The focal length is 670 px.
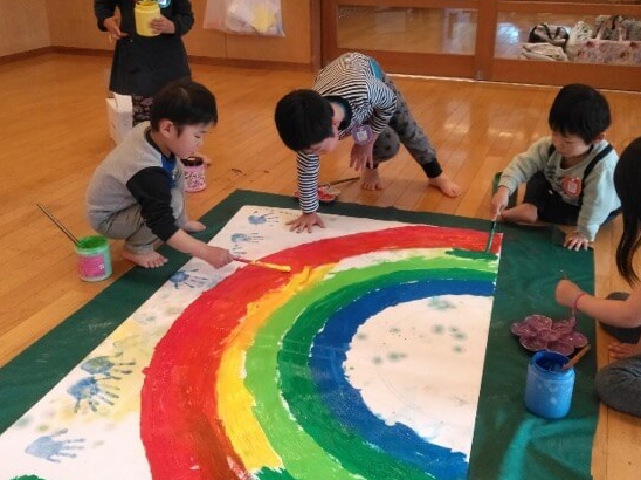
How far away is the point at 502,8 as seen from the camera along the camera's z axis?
14.2 ft

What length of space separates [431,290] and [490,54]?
115 inches

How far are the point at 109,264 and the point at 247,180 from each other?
2.96ft

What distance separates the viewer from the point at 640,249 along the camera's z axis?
2.29 meters

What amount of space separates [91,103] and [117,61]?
125 centimetres

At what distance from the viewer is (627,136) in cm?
336

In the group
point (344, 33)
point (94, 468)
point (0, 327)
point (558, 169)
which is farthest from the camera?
point (344, 33)

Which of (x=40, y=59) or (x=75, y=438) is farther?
(x=40, y=59)

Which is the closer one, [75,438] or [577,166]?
[75,438]

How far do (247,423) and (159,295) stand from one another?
0.63m

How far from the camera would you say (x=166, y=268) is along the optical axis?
7.11 feet

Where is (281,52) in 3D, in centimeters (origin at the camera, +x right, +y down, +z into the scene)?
(-29, -138, 488)

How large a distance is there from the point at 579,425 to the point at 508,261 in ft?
2.44

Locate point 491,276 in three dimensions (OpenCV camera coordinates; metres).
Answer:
(0.53, 0.11, 2.07)

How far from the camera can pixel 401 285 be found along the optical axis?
203cm

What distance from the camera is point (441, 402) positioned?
5.15 feet

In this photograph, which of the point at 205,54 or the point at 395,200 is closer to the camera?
the point at 395,200

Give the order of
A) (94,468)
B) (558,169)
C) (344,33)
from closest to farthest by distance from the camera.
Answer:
(94,468) < (558,169) < (344,33)

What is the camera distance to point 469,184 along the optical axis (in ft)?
9.25

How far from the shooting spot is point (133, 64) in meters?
2.97

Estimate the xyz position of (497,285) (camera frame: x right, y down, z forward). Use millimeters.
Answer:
(533, 134, 2032)

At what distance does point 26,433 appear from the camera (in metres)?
1.49

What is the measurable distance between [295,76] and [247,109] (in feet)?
3.13
